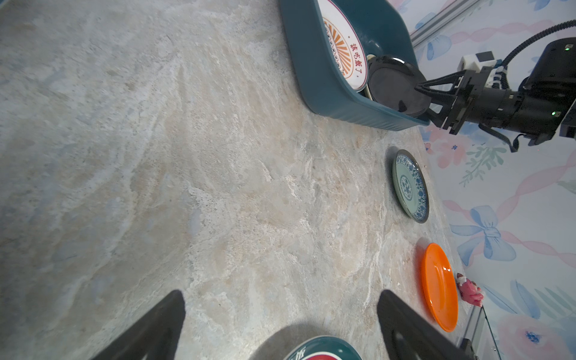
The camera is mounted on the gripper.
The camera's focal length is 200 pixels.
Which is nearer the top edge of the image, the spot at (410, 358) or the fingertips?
The fingertips.

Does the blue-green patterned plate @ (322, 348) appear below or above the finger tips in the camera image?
Below.

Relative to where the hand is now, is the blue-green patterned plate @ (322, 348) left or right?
Right.

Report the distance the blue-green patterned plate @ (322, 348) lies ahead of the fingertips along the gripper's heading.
Around 4.5 cm.

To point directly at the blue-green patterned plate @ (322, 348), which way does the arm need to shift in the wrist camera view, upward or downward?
Down.

